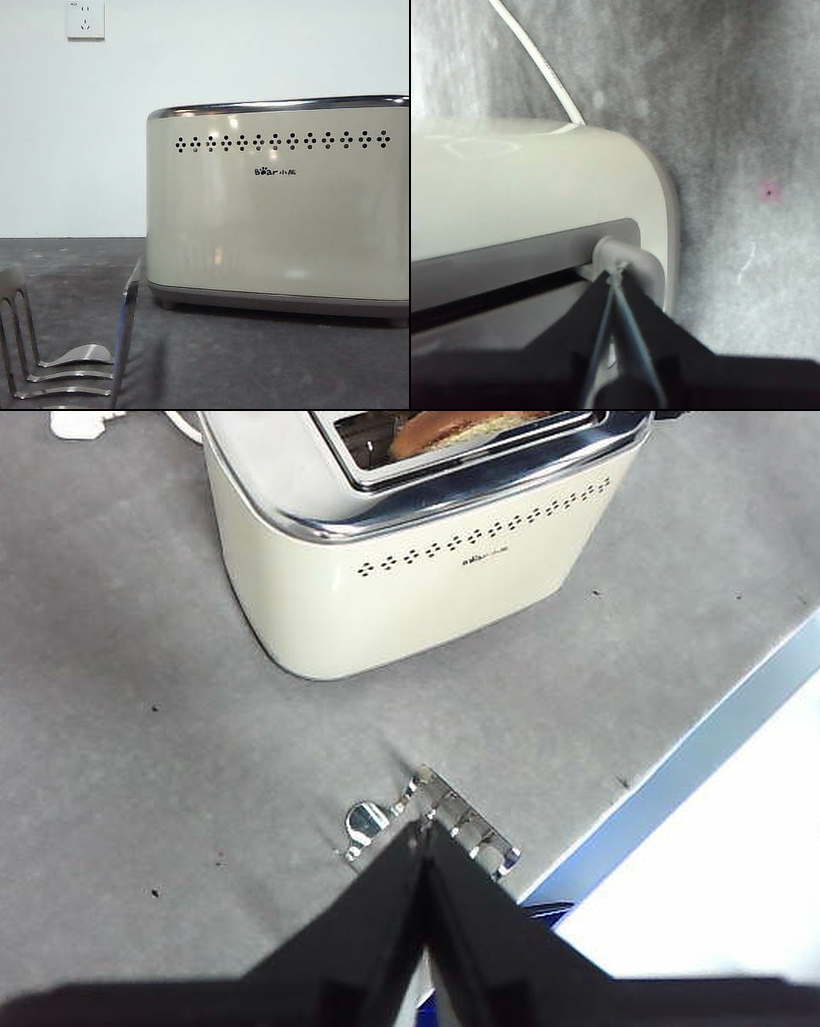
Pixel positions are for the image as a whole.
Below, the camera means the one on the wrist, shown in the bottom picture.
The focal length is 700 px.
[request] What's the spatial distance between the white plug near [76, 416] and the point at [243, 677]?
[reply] 25.0 centimeters.
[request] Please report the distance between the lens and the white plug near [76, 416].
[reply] 53.7 centimeters.
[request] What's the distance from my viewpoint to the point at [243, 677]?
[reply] 49.0 centimeters.
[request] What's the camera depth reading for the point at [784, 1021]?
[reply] 5.3 centimeters.
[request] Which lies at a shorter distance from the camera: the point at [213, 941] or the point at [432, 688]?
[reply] The point at [213, 941].
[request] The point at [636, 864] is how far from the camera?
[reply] 47.8 centimeters.
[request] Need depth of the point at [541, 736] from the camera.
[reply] 50.3 centimeters.
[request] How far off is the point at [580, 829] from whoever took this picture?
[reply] 47.8 centimeters.
